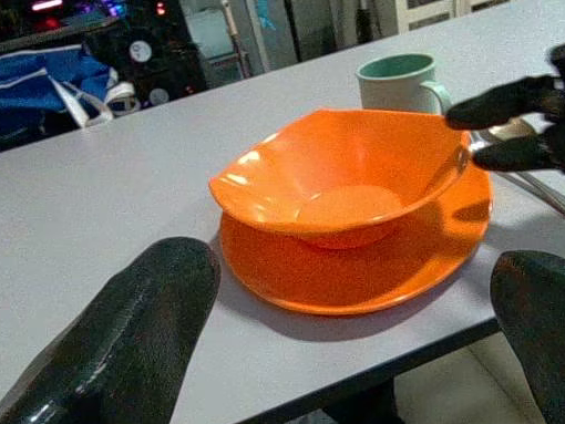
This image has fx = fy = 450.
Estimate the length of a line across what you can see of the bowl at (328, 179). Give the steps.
True size ≈ 17.8 cm
Endpoints: (211, 179), (455, 179)
Apparent size = 455 - 211 = 244 px
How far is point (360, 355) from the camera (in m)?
0.258
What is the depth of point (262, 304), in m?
0.306
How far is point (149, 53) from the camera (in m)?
1.025
